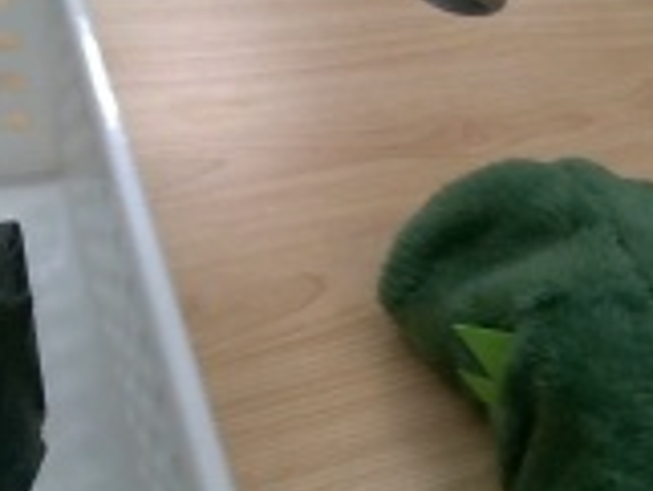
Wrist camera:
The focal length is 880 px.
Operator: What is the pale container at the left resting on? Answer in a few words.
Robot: On the wooden surface.
Operator: how far away is the toy near (646, 395) from the camera in this shot
Robot: around 199 millimetres
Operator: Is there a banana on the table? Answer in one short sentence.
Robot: No, there is no banana in view.
Operator: How far do you reckon the toy near (646, 395) is from the spot at (431, 330)?
Robot: around 73 millimetres
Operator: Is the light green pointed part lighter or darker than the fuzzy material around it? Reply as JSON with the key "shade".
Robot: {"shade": "lighter"}
